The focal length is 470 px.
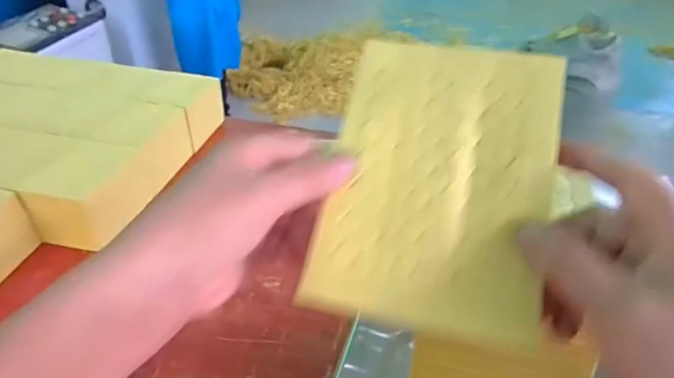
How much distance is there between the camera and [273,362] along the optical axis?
606mm

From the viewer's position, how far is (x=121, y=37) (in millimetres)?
2330

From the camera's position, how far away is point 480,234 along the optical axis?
0.240 meters

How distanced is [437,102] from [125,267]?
7.22 inches

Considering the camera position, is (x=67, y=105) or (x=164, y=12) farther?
(x=164, y=12)

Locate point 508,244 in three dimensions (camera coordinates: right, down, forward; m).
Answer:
(0.085, 0.028, 0.235)

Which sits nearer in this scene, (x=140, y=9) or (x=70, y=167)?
(x=70, y=167)

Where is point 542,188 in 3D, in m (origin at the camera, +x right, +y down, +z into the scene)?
(0.105, 0.000, 0.240)

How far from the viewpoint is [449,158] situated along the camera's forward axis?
0.837ft

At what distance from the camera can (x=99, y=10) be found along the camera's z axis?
2243 millimetres

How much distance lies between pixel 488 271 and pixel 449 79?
110mm

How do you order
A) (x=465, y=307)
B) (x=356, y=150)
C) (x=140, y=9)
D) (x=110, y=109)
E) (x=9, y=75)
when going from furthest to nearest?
(x=140, y=9) > (x=9, y=75) > (x=110, y=109) > (x=356, y=150) > (x=465, y=307)

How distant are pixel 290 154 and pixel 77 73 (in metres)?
1.005

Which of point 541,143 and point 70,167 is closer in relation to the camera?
point 541,143

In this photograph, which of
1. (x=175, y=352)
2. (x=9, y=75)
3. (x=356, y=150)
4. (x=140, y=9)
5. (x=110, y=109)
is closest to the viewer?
(x=356, y=150)

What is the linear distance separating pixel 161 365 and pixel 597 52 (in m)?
2.228

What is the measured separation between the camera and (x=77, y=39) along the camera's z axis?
7.167ft

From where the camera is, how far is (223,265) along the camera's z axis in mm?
228

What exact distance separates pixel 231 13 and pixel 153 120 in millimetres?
1656

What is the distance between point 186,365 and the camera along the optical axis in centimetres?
59.8

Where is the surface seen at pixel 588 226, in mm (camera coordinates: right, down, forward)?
(128, 19, 240)

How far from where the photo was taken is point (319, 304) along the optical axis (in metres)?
0.238

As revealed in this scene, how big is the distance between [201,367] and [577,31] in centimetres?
237.8
